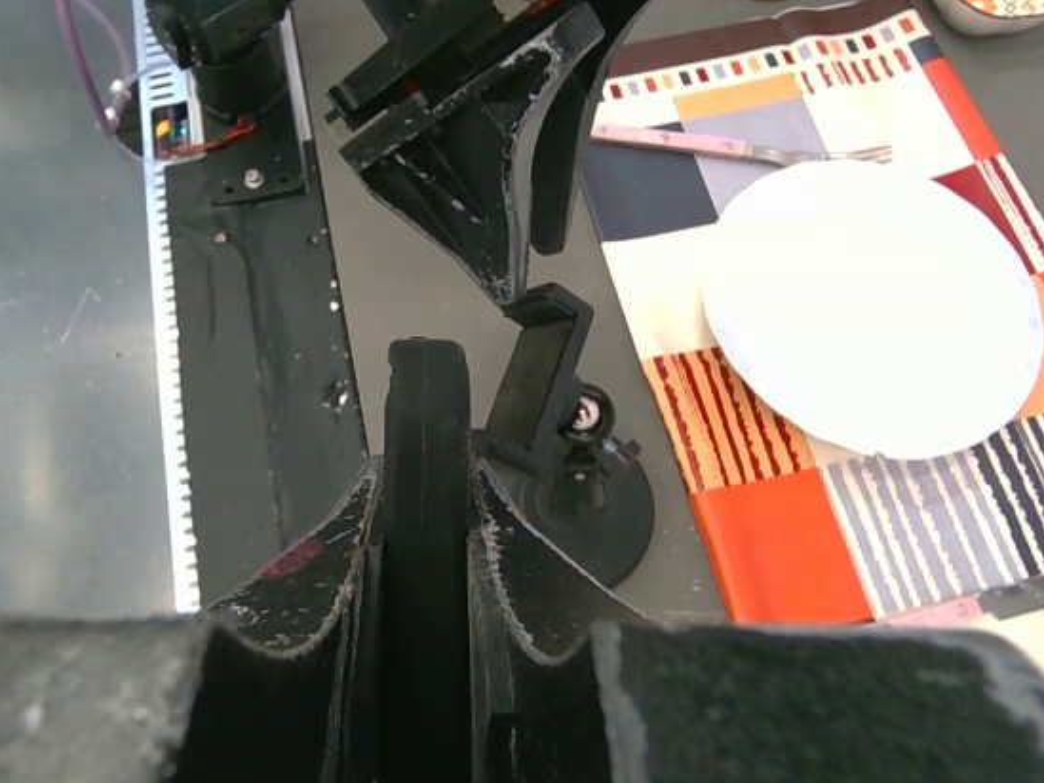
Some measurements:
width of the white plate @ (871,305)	20cm
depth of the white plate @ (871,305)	49cm
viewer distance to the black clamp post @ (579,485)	32cm
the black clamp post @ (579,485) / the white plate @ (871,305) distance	29cm
